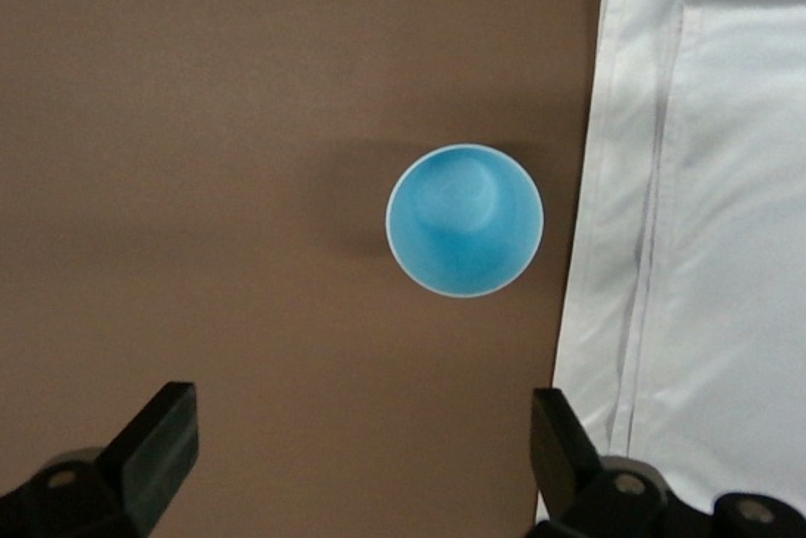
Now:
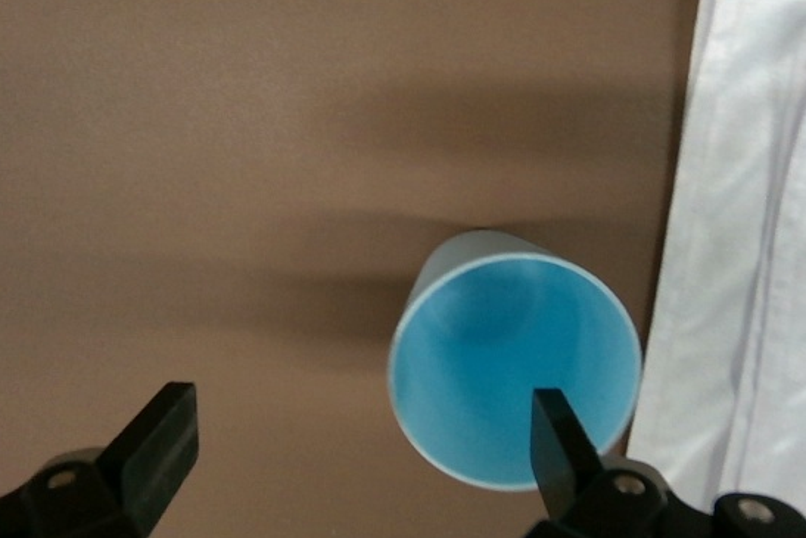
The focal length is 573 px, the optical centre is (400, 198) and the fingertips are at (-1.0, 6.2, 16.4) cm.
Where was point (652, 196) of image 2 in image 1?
[574, 126]
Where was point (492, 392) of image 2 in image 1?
[459, 255]
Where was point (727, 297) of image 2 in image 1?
[630, 198]
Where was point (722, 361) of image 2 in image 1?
[628, 245]
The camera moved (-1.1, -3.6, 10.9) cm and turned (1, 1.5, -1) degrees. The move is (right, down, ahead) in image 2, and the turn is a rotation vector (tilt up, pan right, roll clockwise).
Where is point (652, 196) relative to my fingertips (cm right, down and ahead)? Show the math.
In image 1: (574, 126)
Lens distortion: small
With the camera's turn undone = (574, 126) rotated by (-1, -1.5, 1) degrees = (559, 140)
Disparity in x = 559 - 652 = -93 px
Pixels from centre = 559 - 400 = 159 px
Depth = (focal length * move right - pixels from centre * move ahead) / disparity = (573 * (-1.1) - 159 * 10.9) / (-93) = (-630.3 - 1733.1) / (-93) = -2363.4 / (-93) = 25.4 cm
Right of the camera = (x - centre x) * depth / focal length = (652 - 400) * 25.4 / 573 = 11.2 cm
Down from the camera = (y - centre y) * depth / focal length = (196 - 198) * 25.4 / 573 = -0.1 cm
Offset = (right, down, depth) - fingertips = (11.2, -0.1, 25.4) - (-1.0, 6.2, 16.4) = (12.2, -6.3, 9.0) cm
Between the fingers? no
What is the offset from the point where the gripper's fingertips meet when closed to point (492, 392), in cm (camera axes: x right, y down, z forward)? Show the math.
In image 1: (459, 255)
Lens distortion: small
With the camera's turn undone = (459, 255) rotated by (-1, -1.5, 1) degrees = (443, 266)
Disparity in y = 266 - 392 = -126 px
Pixels from centre = 266 - 198 = 68 px
Depth = (focal length * move down - pixels from centre * move ahead) / disparity = (573 * (-3.6) - 68 * 10.9) / (-126) = (-2062.8 - 741.2) / (-126) = -2804 / (-126) = 22.3 cm
Right of the camera = (x - centre x) * depth / focal length = (492 - 400) * 22.3 / 573 = 3.6 cm
Down from the camera = (y - centre y) * depth / focal length = (392 - 198) * 22.3 / 573 = 7.6 cm
Offset = (right, down, depth) - fingertips = (3.6, 7.6, 22.3) - (-1.0, 6.2, 16.4) = (4.6, 1.4, 5.9) cm
Between the fingers? no
